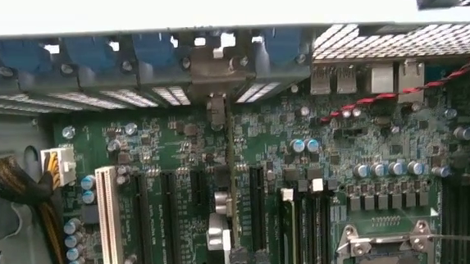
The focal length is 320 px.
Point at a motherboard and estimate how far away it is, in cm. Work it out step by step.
Position in the image: (311, 188)
Endpoints: (62, 197), (442, 199)
Size in pixels = √((442 − 62)² + (199 − 197)²) = 380 px
Physical size ≈ 27.6 cm
Distance = focal length × physical size ÷ size in pixels = 320 × 27.6 ÷ 380 = 23.2 cm
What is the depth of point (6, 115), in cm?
18.0
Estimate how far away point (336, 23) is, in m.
0.076
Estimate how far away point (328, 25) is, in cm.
7.7
